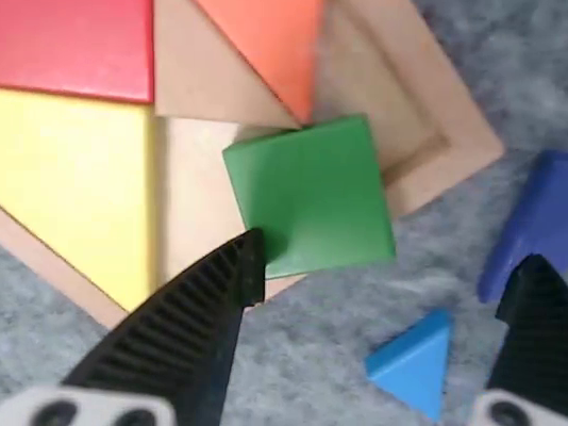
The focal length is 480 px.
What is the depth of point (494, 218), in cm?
13.4
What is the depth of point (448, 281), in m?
0.145
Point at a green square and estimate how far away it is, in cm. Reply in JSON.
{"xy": [312, 192], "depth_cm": 11.8}
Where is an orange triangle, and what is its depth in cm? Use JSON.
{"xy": [248, 0], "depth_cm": 10.1}
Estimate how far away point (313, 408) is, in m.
0.175
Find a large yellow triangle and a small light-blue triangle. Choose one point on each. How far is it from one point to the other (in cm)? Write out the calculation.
Large yellow triangle: at (62, 181), depth ≈ 12.6 cm
Small light-blue triangle: at (418, 357), depth ≈ 14.9 cm
Offset across the image ≈ 11.3 cm
Depth offset = 14.9 - 12.6 = 2.3 cm
Distance = sqrt(offset across the image^2 + depth offset^2) = sqrt(11.3^2 + 2.3^2) = 11.5 cm
